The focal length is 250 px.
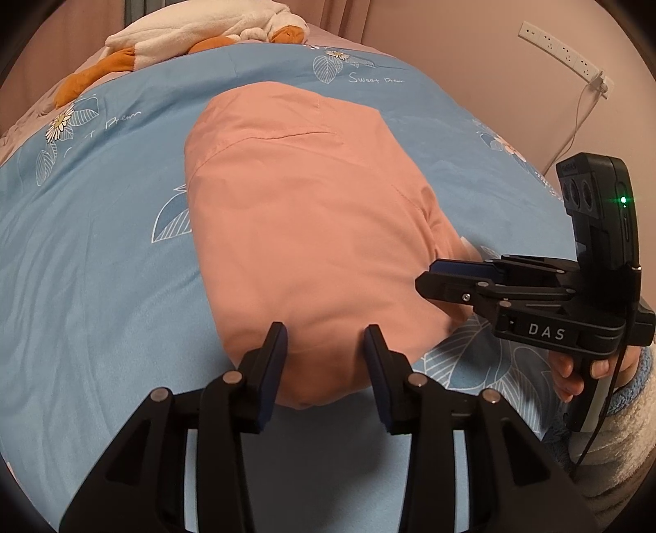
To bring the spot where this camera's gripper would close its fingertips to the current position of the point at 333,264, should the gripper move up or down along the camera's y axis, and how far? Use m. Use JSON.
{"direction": "up", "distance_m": 0.038}

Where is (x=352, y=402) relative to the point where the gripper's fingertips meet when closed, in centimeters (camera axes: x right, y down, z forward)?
(1.6, 5.2, 1.8)

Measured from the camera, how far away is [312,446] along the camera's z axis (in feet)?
0.42

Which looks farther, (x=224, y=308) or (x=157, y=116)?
(x=157, y=116)

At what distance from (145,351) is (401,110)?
0.53 meters

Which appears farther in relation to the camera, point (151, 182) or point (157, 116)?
point (157, 116)

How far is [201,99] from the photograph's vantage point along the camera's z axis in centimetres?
31.1

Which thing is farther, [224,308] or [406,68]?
[406,68]

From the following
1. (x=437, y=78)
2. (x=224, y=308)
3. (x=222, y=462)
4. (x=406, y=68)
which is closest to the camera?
(x=222, y=462)

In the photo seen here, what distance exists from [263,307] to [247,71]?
44.1 centimetres

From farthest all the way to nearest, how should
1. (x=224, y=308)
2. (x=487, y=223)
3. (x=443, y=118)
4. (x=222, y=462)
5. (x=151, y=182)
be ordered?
(x=443, y=118), (x=487, y=223), (x=151, y=182), (x=224, y=308), (x=222, y=462)

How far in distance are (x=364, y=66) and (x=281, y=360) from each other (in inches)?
25.03

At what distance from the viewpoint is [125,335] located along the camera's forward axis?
0.14m

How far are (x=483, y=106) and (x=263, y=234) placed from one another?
1.24m

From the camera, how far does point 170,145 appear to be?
0.829ft

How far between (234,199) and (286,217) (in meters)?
0.04

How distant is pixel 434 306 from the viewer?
0.16 meters

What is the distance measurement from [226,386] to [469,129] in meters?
0.63

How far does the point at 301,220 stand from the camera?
0.14 m

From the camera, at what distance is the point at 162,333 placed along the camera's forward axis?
14.9cm

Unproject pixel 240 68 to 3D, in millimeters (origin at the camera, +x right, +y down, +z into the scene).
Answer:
(-156, -360, 324)

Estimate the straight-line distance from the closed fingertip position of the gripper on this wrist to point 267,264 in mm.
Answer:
50

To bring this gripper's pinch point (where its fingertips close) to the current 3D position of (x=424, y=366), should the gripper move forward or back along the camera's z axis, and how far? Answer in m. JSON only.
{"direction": "forward", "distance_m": 0.035}

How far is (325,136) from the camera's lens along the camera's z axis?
0.17 metres

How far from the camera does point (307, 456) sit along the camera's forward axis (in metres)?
0.13

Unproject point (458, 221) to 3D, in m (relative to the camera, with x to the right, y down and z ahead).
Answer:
(0.149, -0.057, 0.260)

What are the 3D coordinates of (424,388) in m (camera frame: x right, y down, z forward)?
(0.031, 0.038, 0.072)
